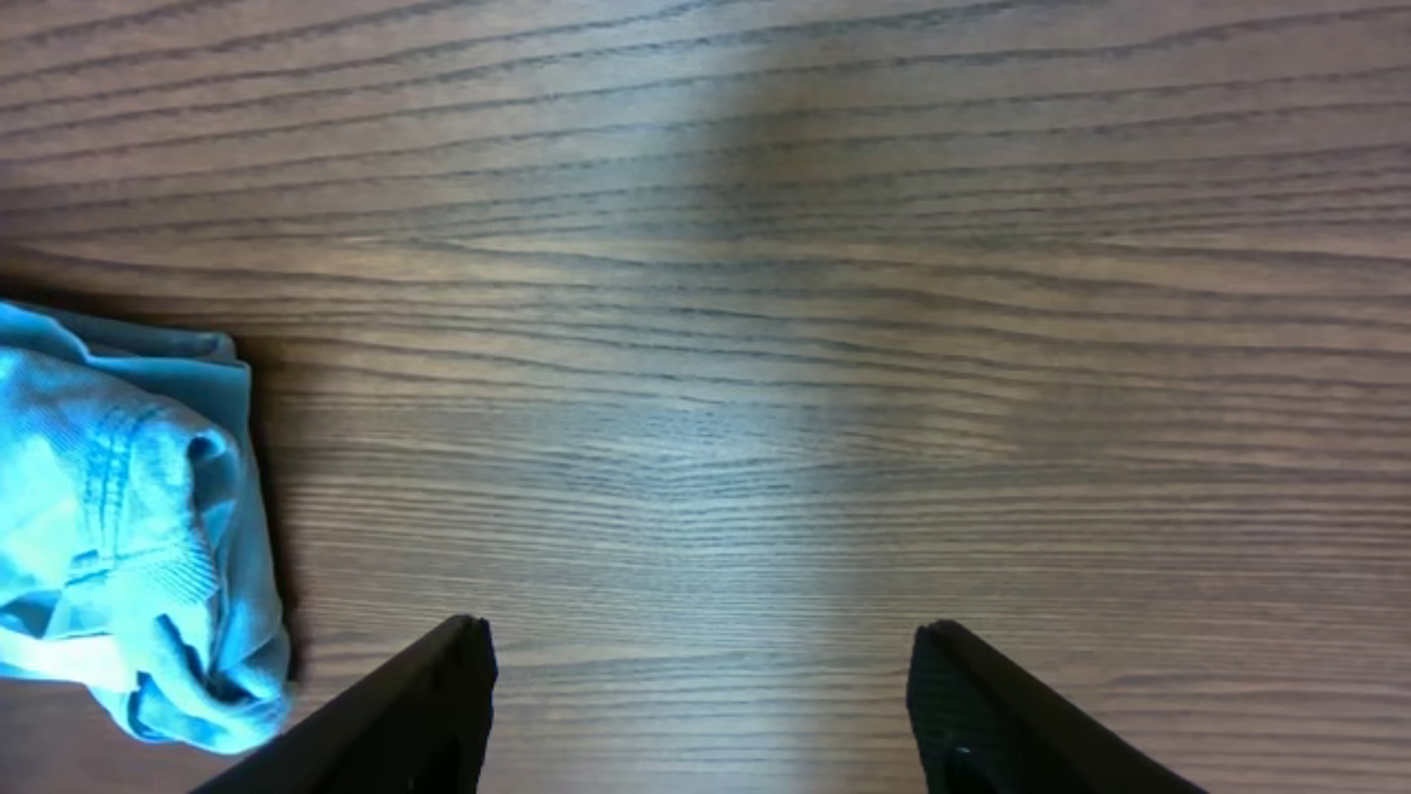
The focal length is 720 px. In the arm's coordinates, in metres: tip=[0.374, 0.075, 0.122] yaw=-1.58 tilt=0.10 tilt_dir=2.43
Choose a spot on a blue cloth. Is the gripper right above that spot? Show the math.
Blue cloth: pixel (139, 598)
Where the gripper would land: (731, 298)
Gap right in the image ≈ -0.179 m
Gap up in the image ≈ -0.085 m
Image right, in the arm's axes = (cos(yaw), sin(yaw)) = (cos(-1.58), sin(-1.58)) = (-0.009, -1.000)
Image up, in the arm's axes = (-sin(yaw), cos(yaw)) = (1.000, -0.009)
Move = gap right · image right + gap up · image up = -0.179 · (-0.009, -1.000) + (-0.085) · (1.000, -0.009) = (-0.083, 0.180) m
Target = tip + move = (0.374, 0.075) + (-0.083, 0.180) = (0.291, 0.255) m
Length of the move = √((-0.083)² + 0.180²) = 0.198 m
Lined up (within 0.02 m)? 0.198 ≥ 0.02, so no
